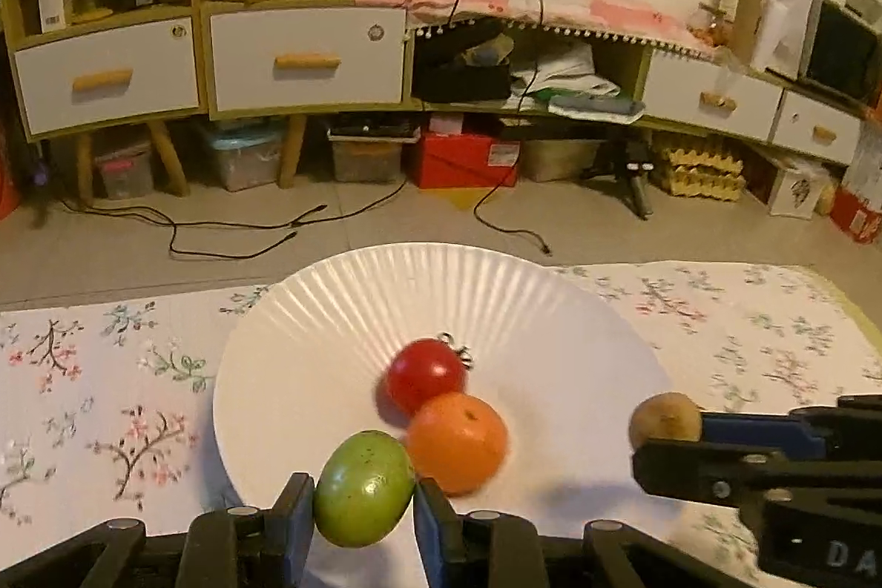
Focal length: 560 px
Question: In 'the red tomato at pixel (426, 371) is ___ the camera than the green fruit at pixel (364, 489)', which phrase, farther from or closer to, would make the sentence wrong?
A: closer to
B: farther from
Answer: A

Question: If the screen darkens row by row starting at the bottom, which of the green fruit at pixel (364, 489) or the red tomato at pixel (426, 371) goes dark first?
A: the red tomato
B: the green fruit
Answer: B

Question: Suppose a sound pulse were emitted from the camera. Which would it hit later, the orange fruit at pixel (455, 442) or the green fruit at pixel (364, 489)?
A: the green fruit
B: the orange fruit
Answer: B

